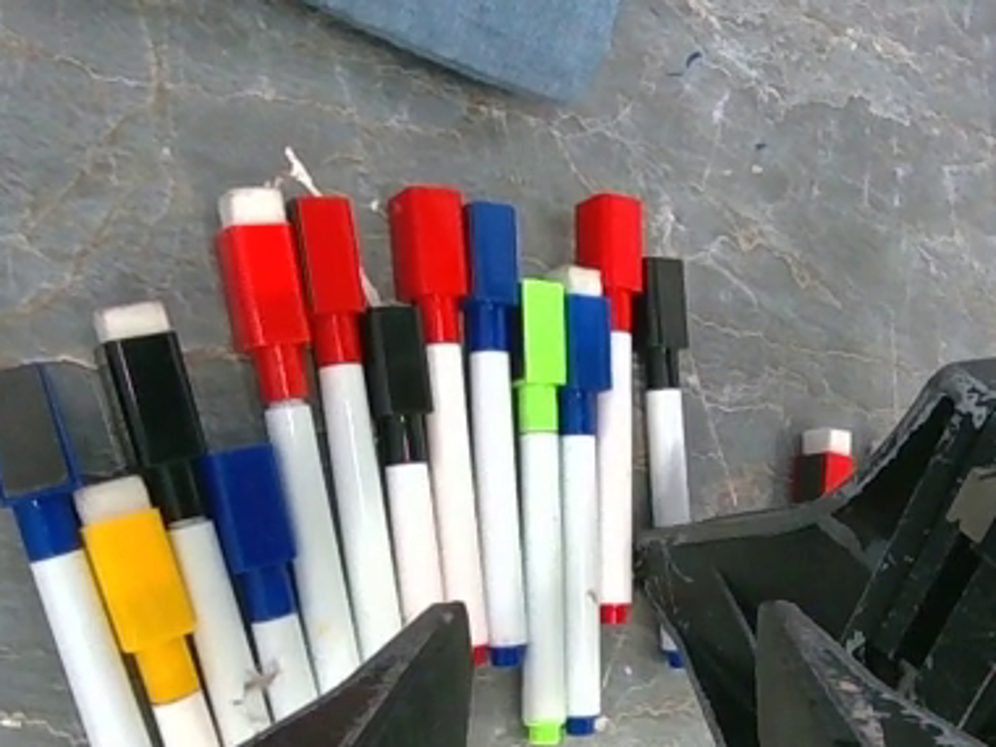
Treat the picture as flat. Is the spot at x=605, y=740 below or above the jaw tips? below
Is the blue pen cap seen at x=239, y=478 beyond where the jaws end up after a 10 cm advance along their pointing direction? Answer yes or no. no
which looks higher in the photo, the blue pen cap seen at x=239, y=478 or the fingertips the blue pen cap seen at x=239, y=478
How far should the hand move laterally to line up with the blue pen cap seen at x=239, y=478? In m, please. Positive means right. -0.071
